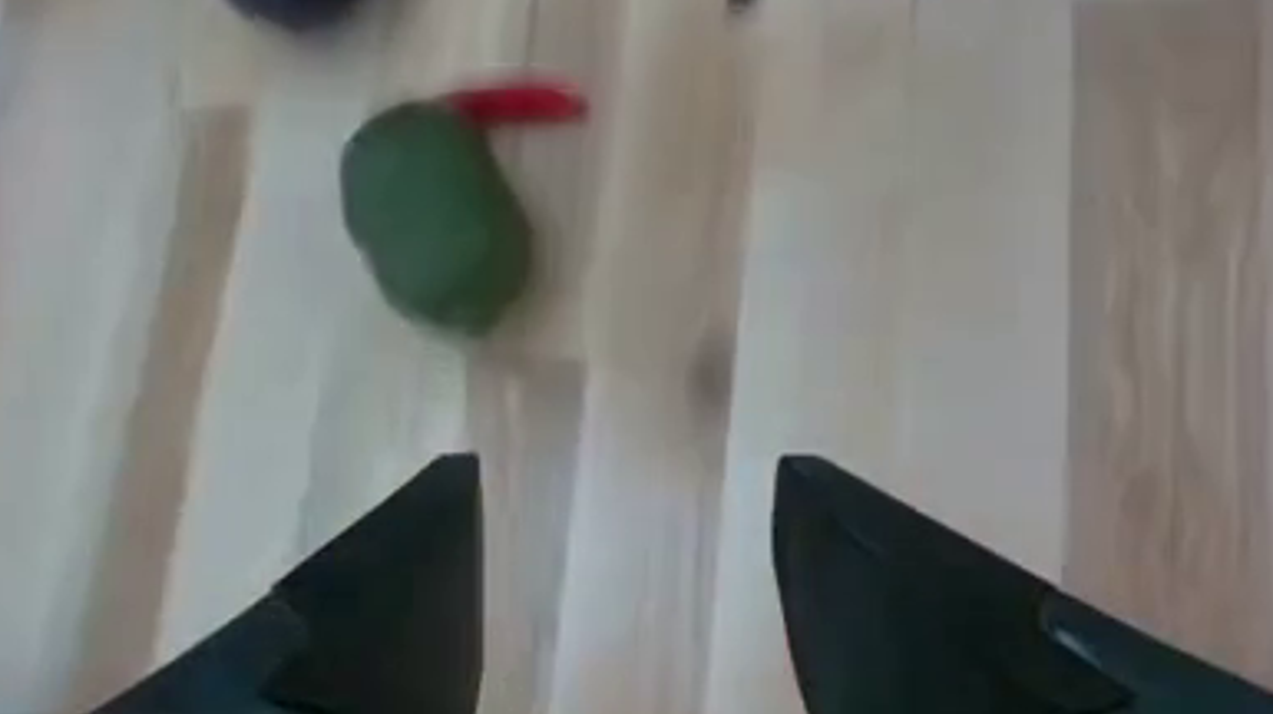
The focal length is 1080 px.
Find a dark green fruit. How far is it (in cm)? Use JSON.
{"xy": [434, 213], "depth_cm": 30.3}
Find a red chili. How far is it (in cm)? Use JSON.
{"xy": [524, 100], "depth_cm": 34.4}
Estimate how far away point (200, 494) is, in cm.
35.1
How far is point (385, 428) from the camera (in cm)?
33.7
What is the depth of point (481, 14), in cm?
36.5
